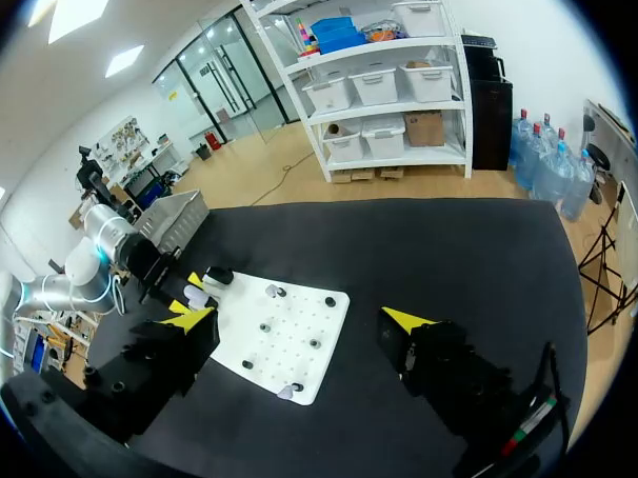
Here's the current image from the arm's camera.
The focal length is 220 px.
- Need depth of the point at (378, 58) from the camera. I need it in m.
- The camera is separated from the point at (378, 58) by 1.249 metres.
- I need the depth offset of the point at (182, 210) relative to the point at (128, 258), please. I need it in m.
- The depth offset of the point at (182, 210) relative to the point at (128, 258) is 0.241 metres.
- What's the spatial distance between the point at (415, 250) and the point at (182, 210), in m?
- Between the point at (415, 250) and the point at (182, 210), the distance is 0.547 metres.
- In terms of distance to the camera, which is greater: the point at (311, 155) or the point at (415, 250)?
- Between the point at (311, 155) and the point at (415, 250), the more distant from the lens is the point at (311, 155).
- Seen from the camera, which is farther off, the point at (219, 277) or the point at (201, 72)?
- When the point at (219, 277) and the point at (201, 72) are compared by camera distance, the farther is the point at (201, 72).
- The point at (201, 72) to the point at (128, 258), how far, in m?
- Measured point to point, the point at (201, 72) and the point at (128, 258) are 4.357 metres apart.
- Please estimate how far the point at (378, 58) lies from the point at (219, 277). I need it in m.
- The point at (378, 58) and the point at (219, 277) sit about 1.822 metres from each other.
